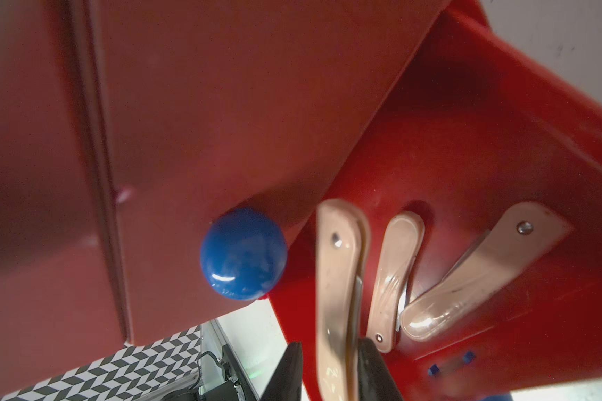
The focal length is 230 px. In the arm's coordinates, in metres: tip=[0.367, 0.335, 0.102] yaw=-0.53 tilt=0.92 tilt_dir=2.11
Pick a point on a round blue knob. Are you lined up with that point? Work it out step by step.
Round blue knob: pixel (243, 249)
Going straight down, the gripper lands at: (411, 294)
Offset right in the picture ≈ -0.006 m
Offset up in the picture ≈ 0.040 m
Picture right, in the arm's axes = (cos(yaw), sin(yaw)) = (cos(-0.53), sin(-0.53)) = (0.863, -0.506)
Picture up, in the arm's axes = (-sin(yaw), cos(yaw)) = (0.506, 0.863)
Move = offset right · picture right + offset up · picture up = -0.006 · (0.863, -0.506) + 0.040 · (0.506, 0.863) = (0.015, 0.038) m
Target = tip + move = (0.367, 0.335) + (0.015, 0.038) = (0.382, 0.373) m
Length of the move = √(0.015² + 0.038²) = 0.041 m
Lined up (within 0.02 m)? 0.041 ≥ 0.02, so no
